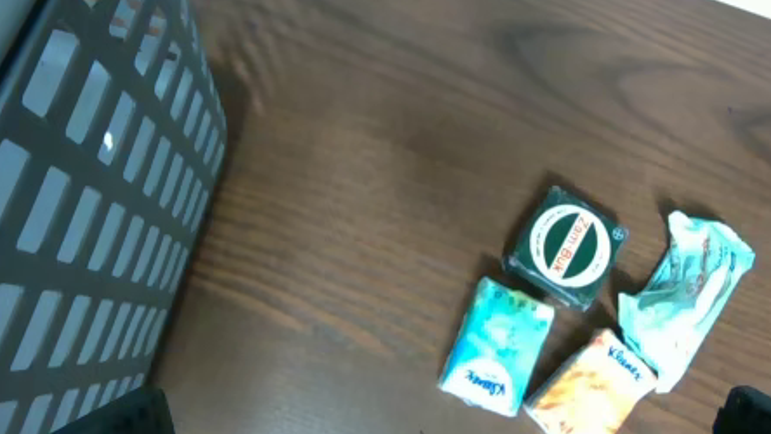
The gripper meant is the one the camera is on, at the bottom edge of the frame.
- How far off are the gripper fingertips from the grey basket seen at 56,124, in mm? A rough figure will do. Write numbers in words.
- One hundred forty-four millimetres.
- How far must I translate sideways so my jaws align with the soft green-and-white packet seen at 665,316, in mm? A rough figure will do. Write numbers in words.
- Right: one hundred forty-five millimetres.
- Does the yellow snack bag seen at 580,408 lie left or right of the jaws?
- Right.
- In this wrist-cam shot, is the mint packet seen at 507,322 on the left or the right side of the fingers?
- Right.
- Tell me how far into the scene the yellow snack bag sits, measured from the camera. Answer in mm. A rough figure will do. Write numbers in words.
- Three hundred fifty-one millimetres.
